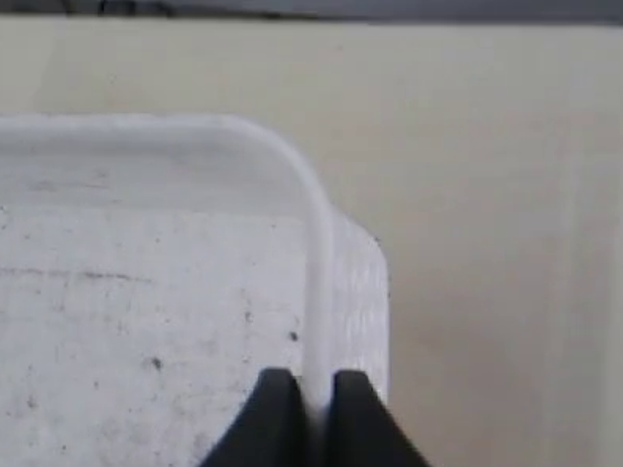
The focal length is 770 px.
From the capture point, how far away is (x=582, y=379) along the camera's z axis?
0.25m

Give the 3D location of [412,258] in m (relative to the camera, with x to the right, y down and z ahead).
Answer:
(0.036, 0.009, 0.276)

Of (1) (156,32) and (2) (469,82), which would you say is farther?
(1) (156,32)

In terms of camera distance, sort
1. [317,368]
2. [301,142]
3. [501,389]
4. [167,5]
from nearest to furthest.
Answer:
[317,368] < [501,389] < [301,142] < [167,5]

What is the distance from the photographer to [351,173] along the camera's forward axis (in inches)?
11.40

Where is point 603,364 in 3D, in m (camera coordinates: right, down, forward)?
(0.093, 0.042, 0.252)

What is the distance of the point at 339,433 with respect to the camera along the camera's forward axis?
9.5 centimetres

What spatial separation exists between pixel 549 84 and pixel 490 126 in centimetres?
2.5

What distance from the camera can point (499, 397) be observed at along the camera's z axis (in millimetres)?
257

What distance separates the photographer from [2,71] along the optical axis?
33.8 centimetres

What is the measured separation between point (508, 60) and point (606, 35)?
3.4 cm

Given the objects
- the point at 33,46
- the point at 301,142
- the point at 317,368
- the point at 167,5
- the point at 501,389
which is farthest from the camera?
the point at 167,5

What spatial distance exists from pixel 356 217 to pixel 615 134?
94 millimetres

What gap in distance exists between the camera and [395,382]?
26.6 centimetres

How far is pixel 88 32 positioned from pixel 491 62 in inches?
6.70

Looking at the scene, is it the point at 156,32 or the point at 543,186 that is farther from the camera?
the point at 156,32

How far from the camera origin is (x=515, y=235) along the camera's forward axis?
0.27m

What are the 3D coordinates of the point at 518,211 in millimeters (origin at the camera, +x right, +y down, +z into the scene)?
(72, -8, 272)

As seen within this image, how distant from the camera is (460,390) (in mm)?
261

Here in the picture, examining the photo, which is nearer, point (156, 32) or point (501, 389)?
point (501, 389)

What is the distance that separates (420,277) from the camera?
10.77 inches

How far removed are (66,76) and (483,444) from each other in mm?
223

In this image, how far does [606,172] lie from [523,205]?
0.096ft
